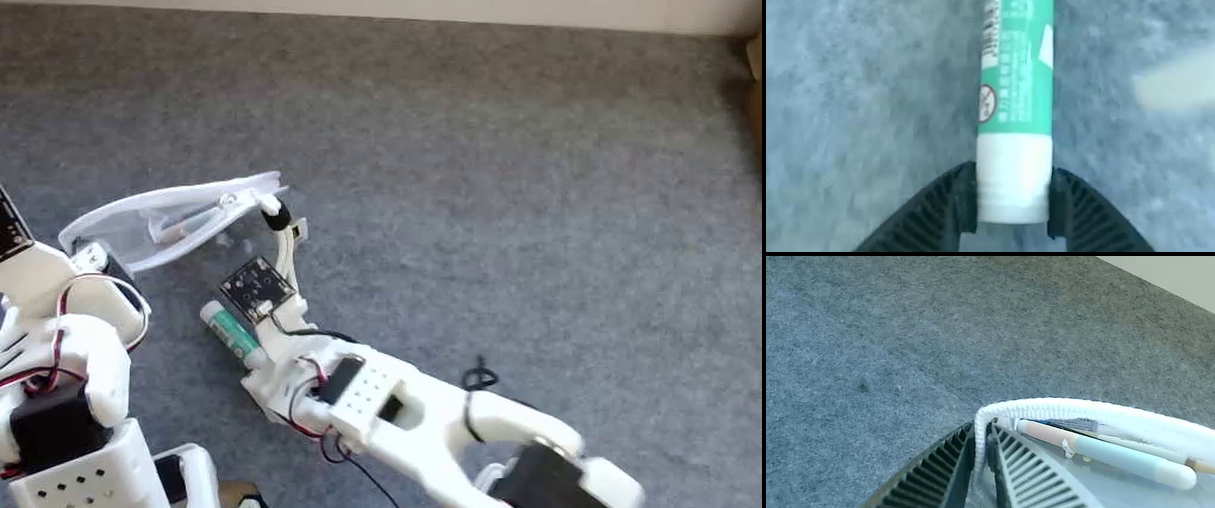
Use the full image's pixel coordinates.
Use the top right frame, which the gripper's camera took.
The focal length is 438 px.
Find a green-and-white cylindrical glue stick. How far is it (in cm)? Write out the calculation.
Location: (1018, 55)
Edge pixels: (980, 68), (1053, 69)
Span in pixels = √((1053 − 980)² + (69 − 68)²) = 73 px
True span ≈ 1.9 cm
Distance = focal length × true span ÷ span in pixels = 438 × 1.9 ÷ 73 = 11.4 cm
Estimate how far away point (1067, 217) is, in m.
0.103
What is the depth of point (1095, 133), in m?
0.131
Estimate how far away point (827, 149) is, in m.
0.140
